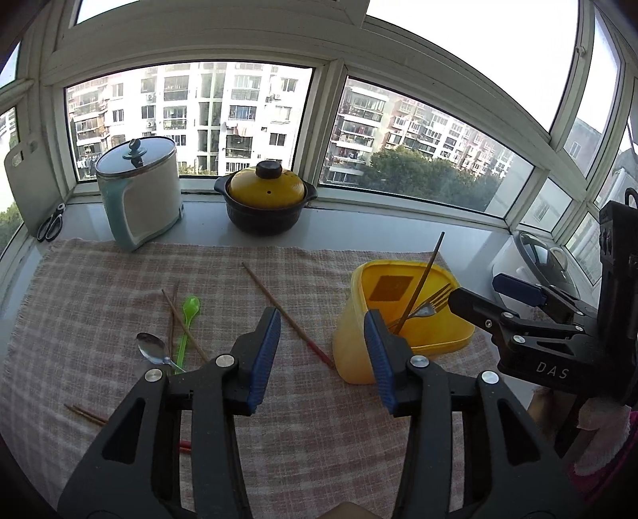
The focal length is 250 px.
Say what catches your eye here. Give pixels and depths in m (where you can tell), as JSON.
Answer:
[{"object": "green plastic spoon", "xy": [188, 321], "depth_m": 0.299}, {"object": "metal spoon", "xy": [150, 352], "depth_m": 0.233}, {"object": "checked cloth", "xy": [99, 294]}, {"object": "long chopstick", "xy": [294, 324], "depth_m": 0.339}]

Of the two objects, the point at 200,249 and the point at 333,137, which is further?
the point at 333,137

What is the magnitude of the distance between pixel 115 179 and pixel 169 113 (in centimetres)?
22.8

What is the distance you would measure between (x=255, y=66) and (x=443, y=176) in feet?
1.931

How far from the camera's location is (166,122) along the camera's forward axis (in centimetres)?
41.1

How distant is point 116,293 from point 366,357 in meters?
0.377

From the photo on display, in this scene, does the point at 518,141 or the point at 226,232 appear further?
the point at 518,141

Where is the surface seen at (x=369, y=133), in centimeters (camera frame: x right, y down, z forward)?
(11.8, -28.1, 53.1)

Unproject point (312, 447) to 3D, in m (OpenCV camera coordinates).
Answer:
(-0.010, 0.228, 0.222)

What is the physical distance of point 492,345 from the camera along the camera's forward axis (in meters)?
0.377

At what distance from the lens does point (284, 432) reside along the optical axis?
0.229 m

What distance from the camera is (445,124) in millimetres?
527

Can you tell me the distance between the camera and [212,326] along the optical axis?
0.308 m

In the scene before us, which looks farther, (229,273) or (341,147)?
(341,147)

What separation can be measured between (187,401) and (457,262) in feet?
2.059

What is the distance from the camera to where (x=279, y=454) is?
207 millimetres

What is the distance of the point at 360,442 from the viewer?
235 millimetres

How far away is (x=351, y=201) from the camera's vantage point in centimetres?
61.4
